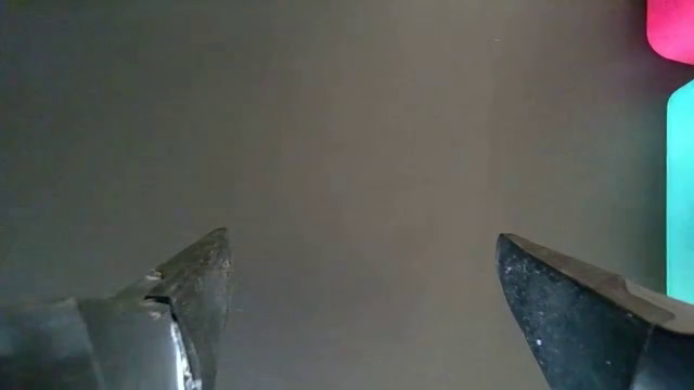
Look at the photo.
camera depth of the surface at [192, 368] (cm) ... 7
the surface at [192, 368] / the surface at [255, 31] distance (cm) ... 21
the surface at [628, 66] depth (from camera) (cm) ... 25
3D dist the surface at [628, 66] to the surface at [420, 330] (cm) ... 24
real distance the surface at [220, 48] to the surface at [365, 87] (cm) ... 9
